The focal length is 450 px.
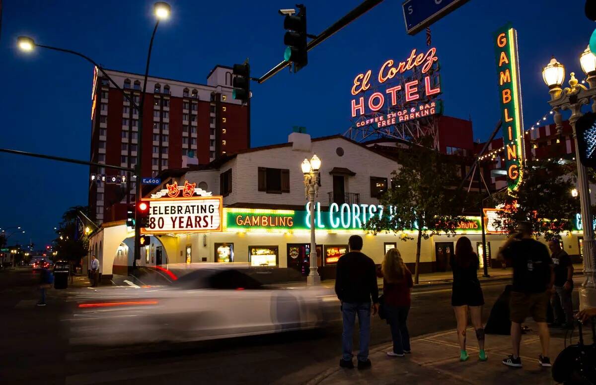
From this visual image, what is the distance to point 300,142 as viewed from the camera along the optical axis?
29.9 metres

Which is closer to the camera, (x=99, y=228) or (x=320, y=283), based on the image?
(x=320, y=283)

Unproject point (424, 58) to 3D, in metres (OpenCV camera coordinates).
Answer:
(13.82, -14.64, 49.31)

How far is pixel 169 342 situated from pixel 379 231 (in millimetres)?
19435

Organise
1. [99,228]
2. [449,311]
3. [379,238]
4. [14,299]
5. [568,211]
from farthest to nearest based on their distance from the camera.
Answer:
[99,228]
[379,238]
[568,211]
[14,299]
[449,311]

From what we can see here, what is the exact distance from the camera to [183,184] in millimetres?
31016

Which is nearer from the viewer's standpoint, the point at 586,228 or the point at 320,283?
the point at 586,228

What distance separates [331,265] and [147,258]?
18392mm

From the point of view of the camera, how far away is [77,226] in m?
67.9

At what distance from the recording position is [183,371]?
709cm

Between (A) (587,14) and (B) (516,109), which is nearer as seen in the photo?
(A) (587,14)

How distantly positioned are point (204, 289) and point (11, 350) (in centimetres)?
388

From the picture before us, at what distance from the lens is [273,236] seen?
27969mm

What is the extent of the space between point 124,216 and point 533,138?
49669 mm

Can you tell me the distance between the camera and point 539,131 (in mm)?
59719

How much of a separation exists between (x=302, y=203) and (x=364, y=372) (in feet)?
76.2

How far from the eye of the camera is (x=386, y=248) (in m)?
31.8

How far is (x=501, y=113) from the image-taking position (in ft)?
109

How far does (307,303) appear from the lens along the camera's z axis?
9.45 metres

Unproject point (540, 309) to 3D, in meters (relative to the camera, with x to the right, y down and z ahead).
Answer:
(3.41, 1.64, 6.33)

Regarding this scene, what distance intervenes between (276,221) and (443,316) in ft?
53.3

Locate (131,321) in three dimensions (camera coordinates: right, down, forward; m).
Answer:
(-3.18, 2.48, 8.63)

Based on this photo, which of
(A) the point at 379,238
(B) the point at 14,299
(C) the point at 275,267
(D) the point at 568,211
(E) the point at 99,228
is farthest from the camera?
(E) the point at 99,228
